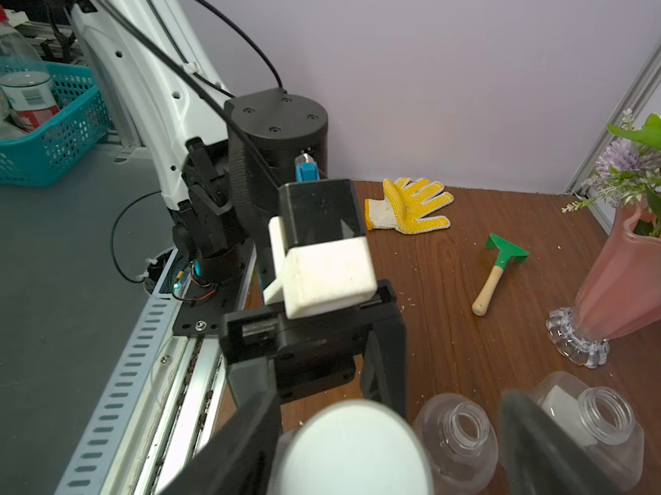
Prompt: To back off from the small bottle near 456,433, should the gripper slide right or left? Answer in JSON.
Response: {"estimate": "left"}

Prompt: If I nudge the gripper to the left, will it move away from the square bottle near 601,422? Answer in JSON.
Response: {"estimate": true}

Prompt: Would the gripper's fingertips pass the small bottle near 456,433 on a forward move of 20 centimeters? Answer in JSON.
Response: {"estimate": true}

